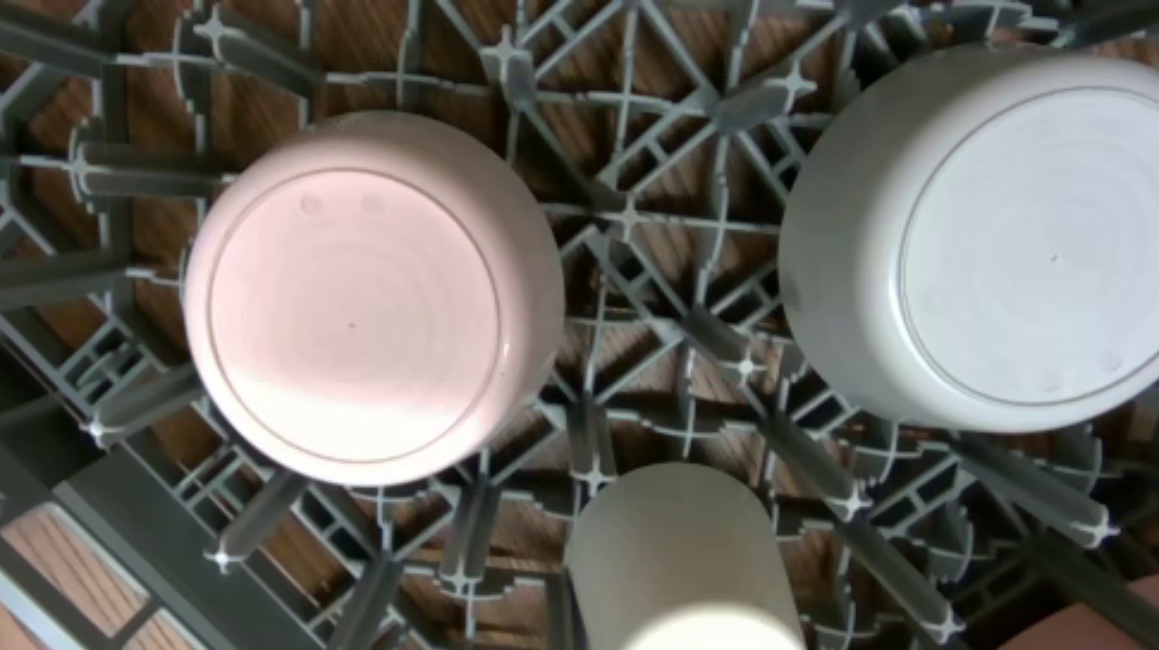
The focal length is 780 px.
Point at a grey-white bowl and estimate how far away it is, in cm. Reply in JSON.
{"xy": [1019, 228], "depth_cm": 19.9}
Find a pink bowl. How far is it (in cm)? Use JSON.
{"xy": [371, 285], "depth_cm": 20.6}
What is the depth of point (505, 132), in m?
0.270
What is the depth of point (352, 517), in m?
0.316
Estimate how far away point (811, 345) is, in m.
0.251
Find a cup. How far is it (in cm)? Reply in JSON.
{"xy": [694, 646], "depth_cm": 21.1}
